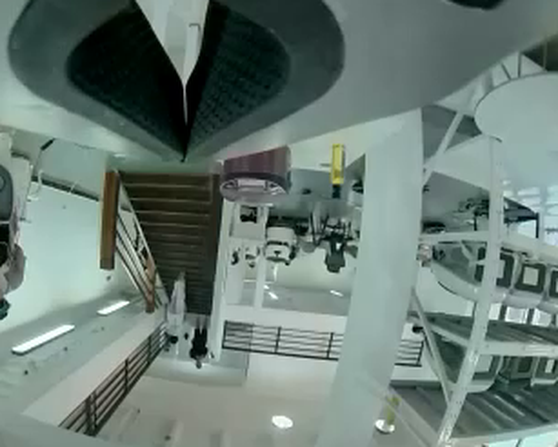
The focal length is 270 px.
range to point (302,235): 6.54 m
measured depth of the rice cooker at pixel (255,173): 0.90 m
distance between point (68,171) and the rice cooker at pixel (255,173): 3.29 m
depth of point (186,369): 6.93 m
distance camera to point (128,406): 6.04 m
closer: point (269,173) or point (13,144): point (269,173)
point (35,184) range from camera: 2.59 m
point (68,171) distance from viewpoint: 2.90 m
